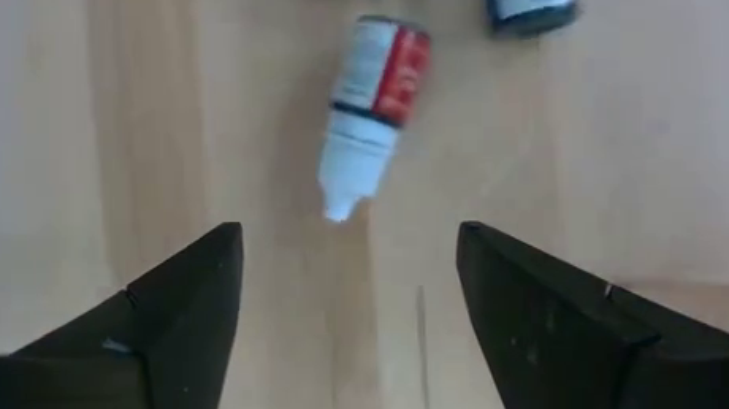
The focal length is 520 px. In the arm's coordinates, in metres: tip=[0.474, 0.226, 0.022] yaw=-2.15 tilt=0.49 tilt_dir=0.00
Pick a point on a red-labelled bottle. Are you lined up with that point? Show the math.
Red-labelled bottle: pixel (371, 102)
Where the gripper would land: (382, 243)
Gap right in the picture ≈ 0.000 m
Gap up in the picture ≈ 0.033 m
Picture right, in the arm's axes = (cos(yaw), sin(yaw)) = (cos(-2.15), sin(-2.15)) = (-0.547, -0.837)
Picture up, in the arm's axes = (-sin(yaw), cos(yaw)) = (0.837, -0.547)
Move = gap right × picture right + gap up × picture up = 0.000 × (-0.547, -0.837) + 0.033 × (0.837, -0.547) = (0.028, -0.018) m
Goal = tip + move = (0.474, 0.226) + (0.028, -0.018) = (0.502, 0.208) m
Distance to move = √(0.028² + (-0.018)²) = 0.033 m
Lined up (within 0.02 m)? 0.033 ≥ 0.02, so no
